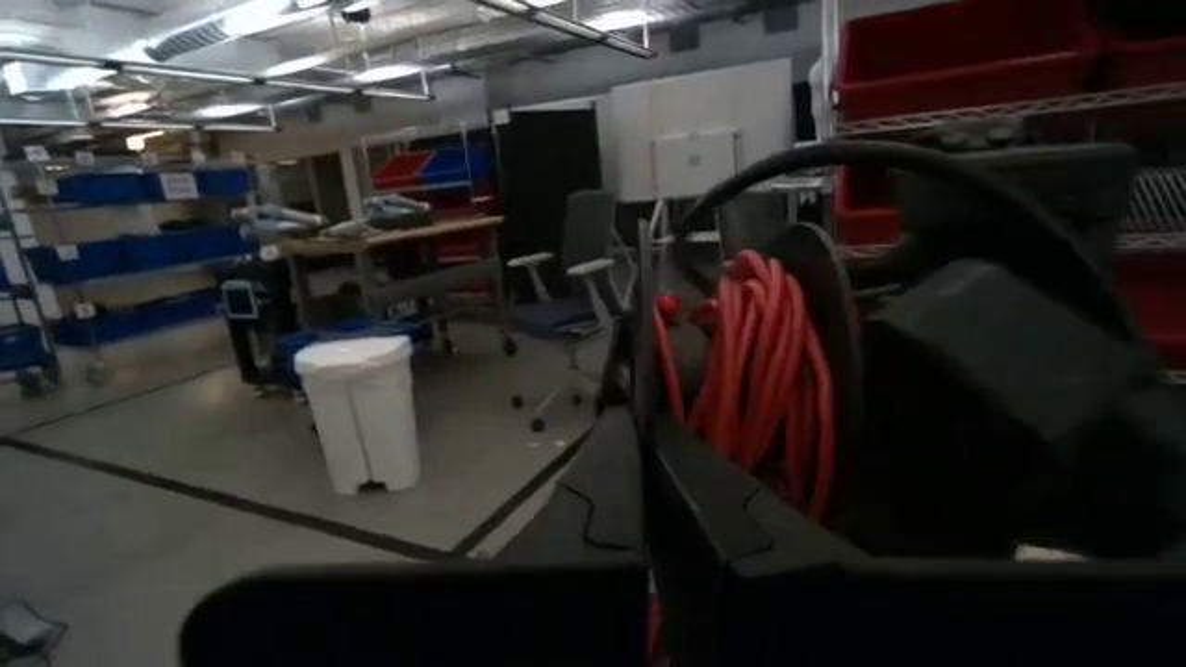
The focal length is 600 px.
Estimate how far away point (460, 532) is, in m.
2.16
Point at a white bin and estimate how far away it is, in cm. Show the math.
Pixel: (356, 373)
Endpoints: (315, 420), (413, 411)
Apparent size = √((413 - 315)² + (420 - 411)²) = 98 px
Actual size ≈ 38.4 cm
Distance = focal length × actual size / apparent size = 600 × 38.4 / 98 = 235.1 cm
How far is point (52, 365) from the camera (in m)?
4.30
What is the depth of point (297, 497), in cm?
251.6
